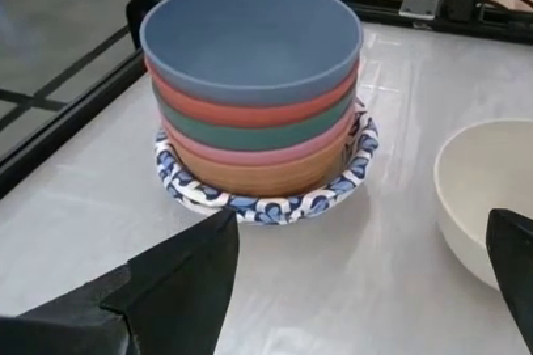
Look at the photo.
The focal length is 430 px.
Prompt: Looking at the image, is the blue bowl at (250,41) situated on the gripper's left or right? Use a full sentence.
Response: Measured against the claw, the blue bowl at (250,41) lies left.

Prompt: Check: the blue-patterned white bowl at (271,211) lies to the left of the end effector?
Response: Yes.

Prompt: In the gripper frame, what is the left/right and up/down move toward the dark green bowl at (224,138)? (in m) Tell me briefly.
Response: You'd move 0.076 m left and 0.030 m down.

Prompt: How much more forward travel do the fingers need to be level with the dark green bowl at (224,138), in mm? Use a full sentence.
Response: For the fingertips to be even with the dark green bowl at (224,138), the arm must advance 173 mm.

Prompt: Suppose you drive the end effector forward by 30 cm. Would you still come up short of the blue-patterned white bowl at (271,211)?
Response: No.

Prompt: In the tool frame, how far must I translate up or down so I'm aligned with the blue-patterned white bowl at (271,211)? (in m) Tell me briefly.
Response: You'd move 0.089 m down.

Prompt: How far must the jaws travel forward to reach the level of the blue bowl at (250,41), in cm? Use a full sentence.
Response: Looking down the gripper's axis, the fingertips are behind the blue bowl at (250,41) by 27.7 cm.

